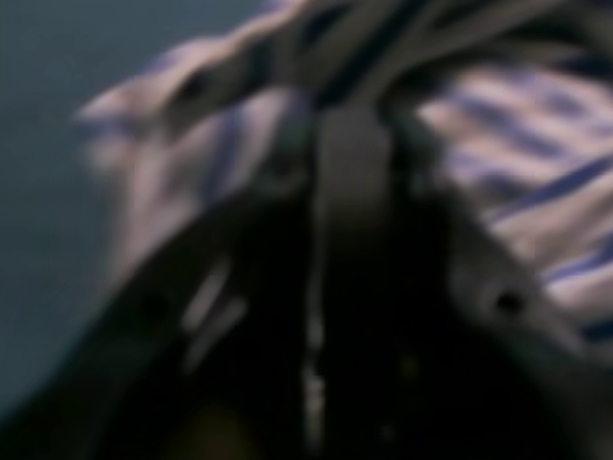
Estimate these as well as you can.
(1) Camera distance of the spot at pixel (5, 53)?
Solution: roughly 30.7 centimetres
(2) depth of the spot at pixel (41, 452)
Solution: roughly 6.7 centimetres
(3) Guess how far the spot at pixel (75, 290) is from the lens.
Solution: roughly 27.5 centimetres
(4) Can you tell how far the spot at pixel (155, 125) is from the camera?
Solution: roughly 18.6 centimetres
